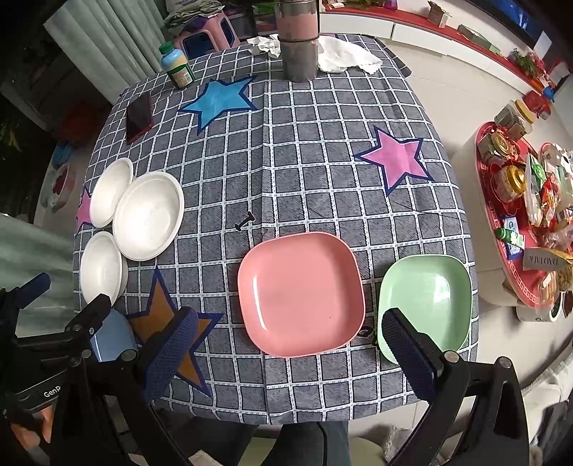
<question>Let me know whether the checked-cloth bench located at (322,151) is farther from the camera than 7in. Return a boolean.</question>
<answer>True</answer>
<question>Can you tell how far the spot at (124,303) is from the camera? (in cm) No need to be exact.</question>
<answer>About 29cm</answer>
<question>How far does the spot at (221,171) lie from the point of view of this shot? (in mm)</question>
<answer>About 315mm</answer>
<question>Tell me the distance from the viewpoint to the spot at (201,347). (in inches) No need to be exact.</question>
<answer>About 10in</answer>
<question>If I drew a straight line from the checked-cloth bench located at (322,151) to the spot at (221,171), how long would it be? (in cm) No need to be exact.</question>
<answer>About 16cm</answer>
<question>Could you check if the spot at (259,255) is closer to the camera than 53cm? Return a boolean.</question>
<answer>True</answer>
